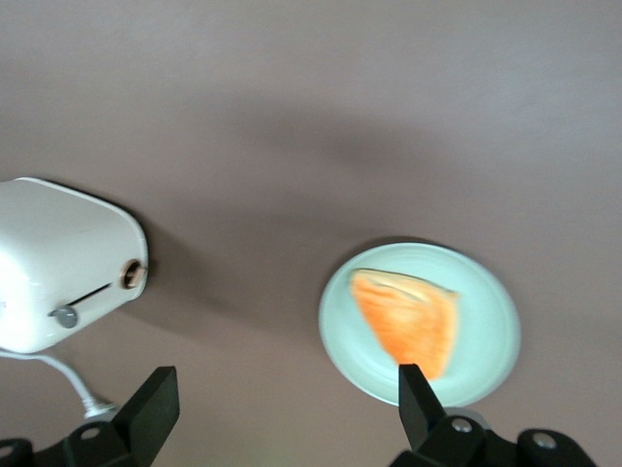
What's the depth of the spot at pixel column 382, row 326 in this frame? 38.4 cm, roughly.
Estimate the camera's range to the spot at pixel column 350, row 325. The spot at pixel column 350, row 325 sits about 42.7 cm away.
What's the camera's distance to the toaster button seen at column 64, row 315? I'd say 36.5 cm.
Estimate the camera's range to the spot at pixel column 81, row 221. The camera is 42.4 cm from the spot at pixel column 81, row 221.
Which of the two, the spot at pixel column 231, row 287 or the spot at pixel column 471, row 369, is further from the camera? It's the spot at pixel column 231, row 287.
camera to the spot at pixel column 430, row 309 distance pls Approximately 37.3 cm.
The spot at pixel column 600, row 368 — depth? Estimated at 37.4 cm.
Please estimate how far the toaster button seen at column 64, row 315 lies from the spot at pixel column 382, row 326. 31.6 cm or so.
